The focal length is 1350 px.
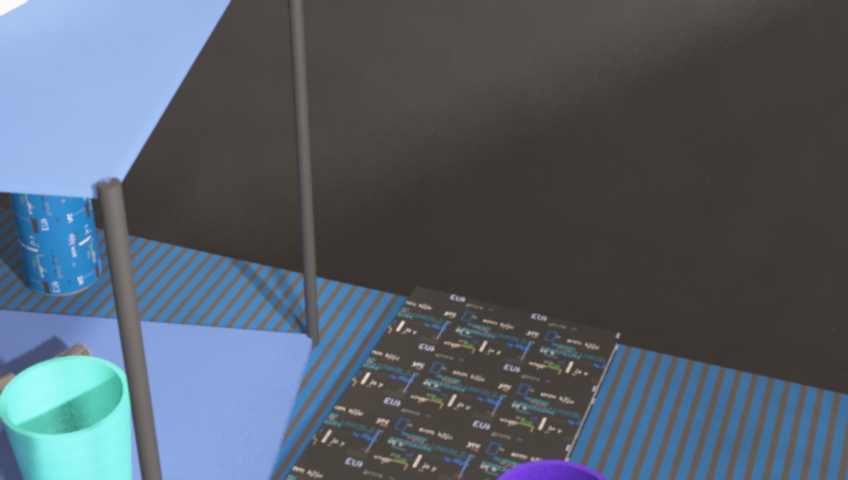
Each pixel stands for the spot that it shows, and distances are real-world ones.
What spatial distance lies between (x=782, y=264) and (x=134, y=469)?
64.0 centimetres

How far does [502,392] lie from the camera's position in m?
0.853

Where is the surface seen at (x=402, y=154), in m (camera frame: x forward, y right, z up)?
(1.279, -0.020, 0.081)

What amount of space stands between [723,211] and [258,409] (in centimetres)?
52.0

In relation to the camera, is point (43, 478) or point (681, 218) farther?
point (681, 218)

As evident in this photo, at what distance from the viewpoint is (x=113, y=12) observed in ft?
1.979

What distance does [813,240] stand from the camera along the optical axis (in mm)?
1173

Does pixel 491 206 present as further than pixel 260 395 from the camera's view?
Yes

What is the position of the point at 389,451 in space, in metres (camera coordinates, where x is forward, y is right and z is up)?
(0.808, -0.021, -0.126)

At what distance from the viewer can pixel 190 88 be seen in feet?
4.352

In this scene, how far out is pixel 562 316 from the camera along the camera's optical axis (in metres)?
1.313

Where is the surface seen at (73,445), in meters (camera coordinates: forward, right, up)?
(0.677, -0.176, -0.103)

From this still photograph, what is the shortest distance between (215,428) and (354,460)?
0.306 ft

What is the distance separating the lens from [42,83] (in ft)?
1.789

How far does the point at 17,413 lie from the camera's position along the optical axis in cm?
71.2

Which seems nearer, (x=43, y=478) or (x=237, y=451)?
(x=43, y=478)

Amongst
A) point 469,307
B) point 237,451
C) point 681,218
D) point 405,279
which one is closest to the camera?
point 237,451

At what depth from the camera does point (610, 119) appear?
1.181m

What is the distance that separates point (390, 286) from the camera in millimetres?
1370

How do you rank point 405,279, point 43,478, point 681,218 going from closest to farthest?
point 43,478
point 681,218
point 405,279

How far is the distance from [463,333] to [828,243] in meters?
0.423

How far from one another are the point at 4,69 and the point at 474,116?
70.8 centimetres

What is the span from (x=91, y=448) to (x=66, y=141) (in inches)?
9.09
